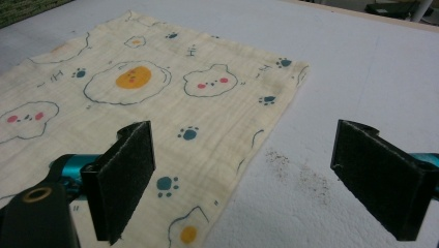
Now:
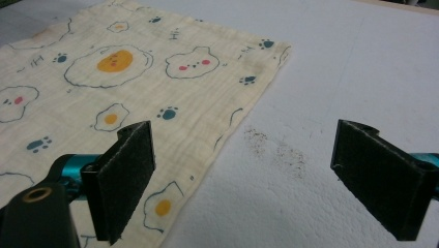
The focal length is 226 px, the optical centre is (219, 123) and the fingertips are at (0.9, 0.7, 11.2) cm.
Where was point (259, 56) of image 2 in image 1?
[277, 75]
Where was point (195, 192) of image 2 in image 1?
[219, 218]
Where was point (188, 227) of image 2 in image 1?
out of view
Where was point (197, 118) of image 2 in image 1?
[218, 139]
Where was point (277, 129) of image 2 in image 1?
[299, 152]
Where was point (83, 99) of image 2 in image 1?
[103, 117]
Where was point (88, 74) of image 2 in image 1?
[107, 91]
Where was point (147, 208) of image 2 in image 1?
[172, 234]
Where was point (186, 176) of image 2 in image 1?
[210, 201]
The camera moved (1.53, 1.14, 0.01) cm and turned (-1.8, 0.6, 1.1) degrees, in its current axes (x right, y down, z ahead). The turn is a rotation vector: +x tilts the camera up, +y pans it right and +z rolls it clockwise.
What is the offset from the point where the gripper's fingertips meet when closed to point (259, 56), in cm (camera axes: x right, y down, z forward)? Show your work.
Match in image 1: (277, 75)
Lens distortion: small
With the camera's turn undone = (277, 75) rotated by (1.8, -0.6, -1.1) degrees = (274, 67)
Shift in x = 274 - 259 = 15 px
Pixels from centre = 274 - 219 = 55 px
Depth = (focal length · move right - pixels from centre · move ahead) / shift = (226 · 1.53 - 55 · 0.01) / 15 = (345.78 - 0.55) / 15 = 345.23 / 15 = 23.0 cm
Right of the camera = (x - centre x) · depth / focal length = (259 - 219) · 23.0 / 226 = 4.1 cm
Down from the camera = (y - centre y) · depth / focal length = (56 - 123) · 23.0 / 226 = -6.8 cm
Offset = (right, down, depth) - fingertips = (4.1, -6.8, 23.0) - (0.9, 0.7, 11.2) = (3.2, -7.5, 11.8) cm
Between the fingers? no
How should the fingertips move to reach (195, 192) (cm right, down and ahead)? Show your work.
Match in image 1: (219, 218)
Lens distortion: small
With the camera's turn undone = (219, 218) rotated by (1.8, -0.6, -1.1) degrees = (218, 210)
Shift in x = 218 - 195 = 23 px
Pixels from centre = 218 - 219 = -1 px
Depth = (focal length · move right - pixels from centre · move ahead) / shift = (226 · 1.53 - (-1) · 0.01) / 23 = (345.78 - (-0.01)) / 23 = 345.79 / 23 = 15.0 cm
Right of the camera = (x - centre x) · depth / focal length = (195 - 219) · 15.0 / 226 = -1.6 cm
Down from the camera = (y - centre y) · depth / focal length = (192 - 123) · 15.0 / 226 = 4.6 cm
Offset = (right, down, depth) - fingertips = (-1.6, 4.6, 15.0) - (0.9, 0.7, 11.2) = (-2.5, 3.9, 3.8) cm
Between the fingers? no
